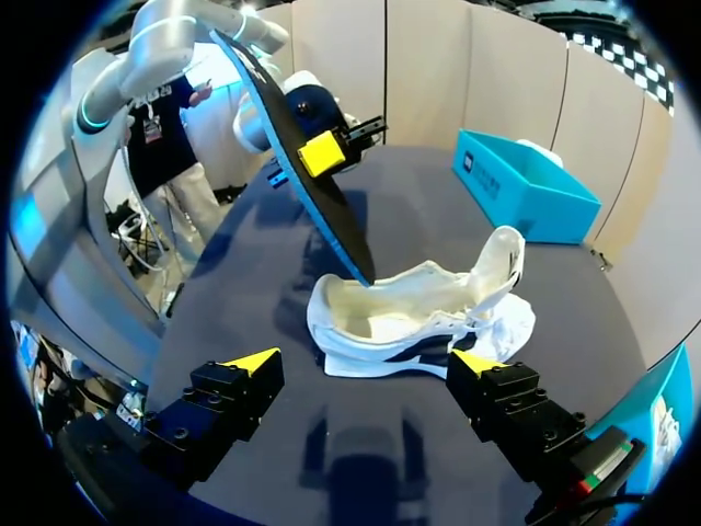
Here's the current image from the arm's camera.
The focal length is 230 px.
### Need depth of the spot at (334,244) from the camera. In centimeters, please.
13.4 centimeters

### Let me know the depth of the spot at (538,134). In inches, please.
48.0 inches

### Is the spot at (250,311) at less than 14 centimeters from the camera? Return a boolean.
false

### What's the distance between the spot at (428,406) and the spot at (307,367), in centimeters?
15.4 centimeters

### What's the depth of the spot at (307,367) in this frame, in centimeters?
26.1 centimeters

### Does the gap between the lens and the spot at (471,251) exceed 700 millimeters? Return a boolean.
false

